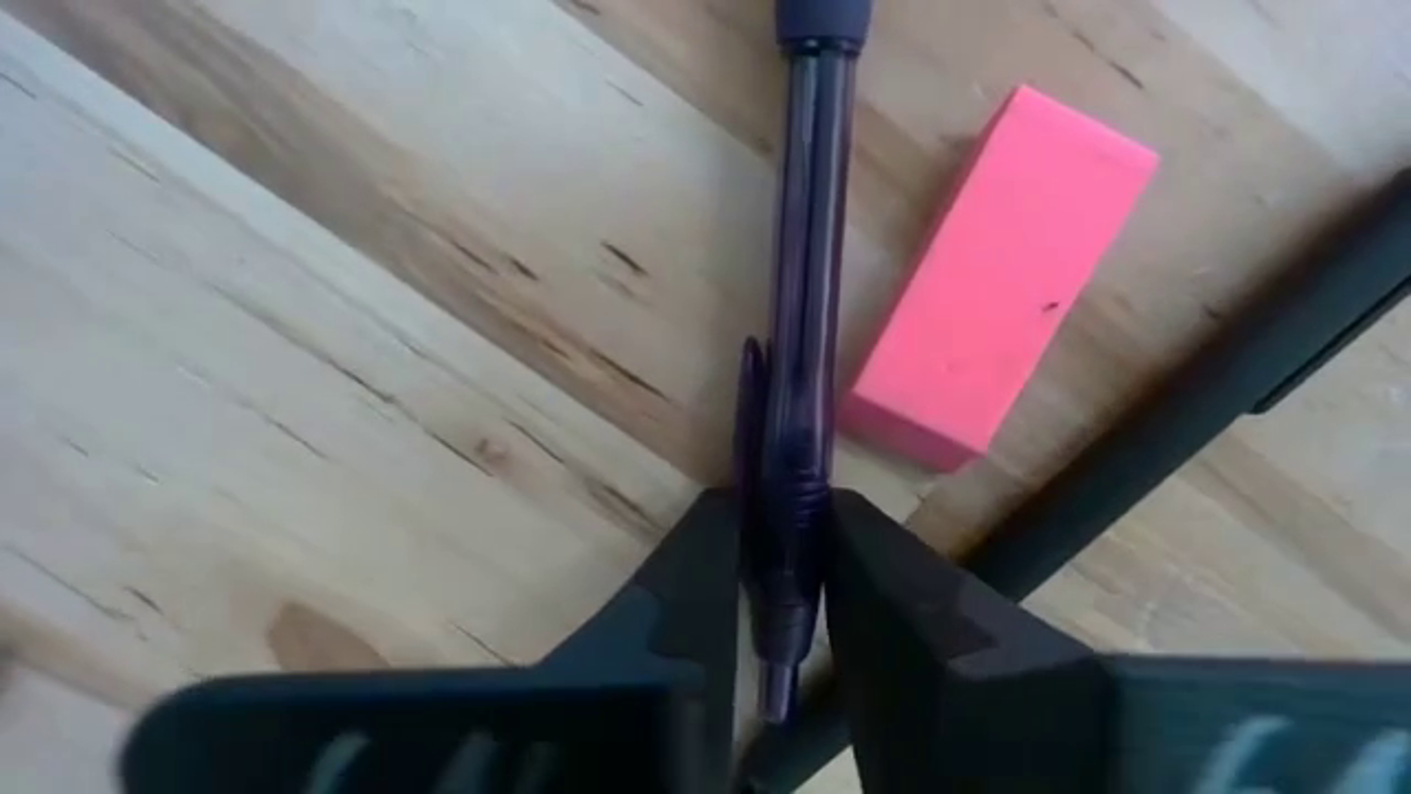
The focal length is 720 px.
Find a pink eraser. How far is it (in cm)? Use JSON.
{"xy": [1061, 175], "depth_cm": 8.3}
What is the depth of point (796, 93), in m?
0.081
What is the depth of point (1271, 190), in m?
0.085
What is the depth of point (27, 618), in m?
0.104
